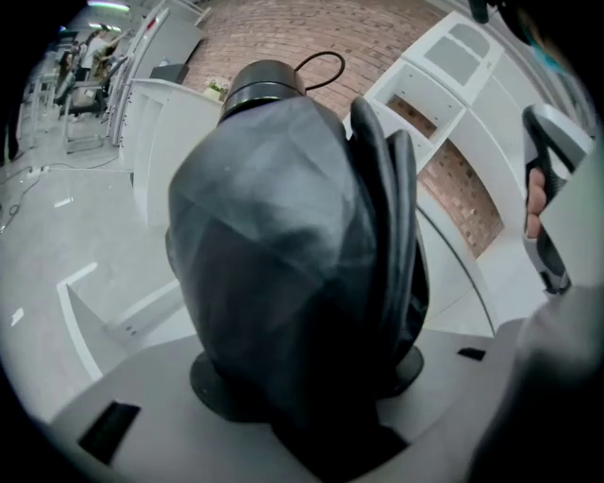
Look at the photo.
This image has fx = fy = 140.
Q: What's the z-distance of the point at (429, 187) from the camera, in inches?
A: around 22.4 in
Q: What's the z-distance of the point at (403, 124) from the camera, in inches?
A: around 12.5 in
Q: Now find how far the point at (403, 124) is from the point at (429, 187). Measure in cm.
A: around 43.6 cm
